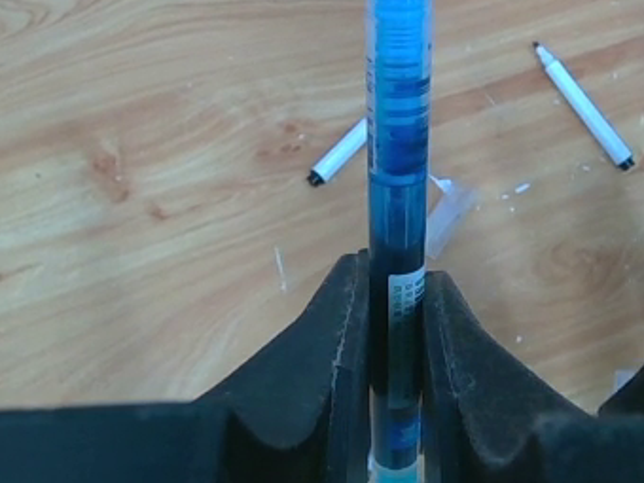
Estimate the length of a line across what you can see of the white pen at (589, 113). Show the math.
True span ≈ 8.6 cm
Edges: (535, 42), (630, 167)
Span in pixels = √((630 - 535)² + (167 - 42)²) = 157 px
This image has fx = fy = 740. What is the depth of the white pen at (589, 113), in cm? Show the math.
Depth = focal length · true span / span in pixels = 740 · 8.6 / 157 = 40.5 cm
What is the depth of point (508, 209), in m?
0.39
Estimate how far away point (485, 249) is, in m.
0.38
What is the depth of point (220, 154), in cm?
37.4
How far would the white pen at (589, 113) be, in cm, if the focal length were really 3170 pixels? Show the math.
Depth = focal length · true span / span in pixels = 3170 · 8.6 / 157 = 173.6 cm
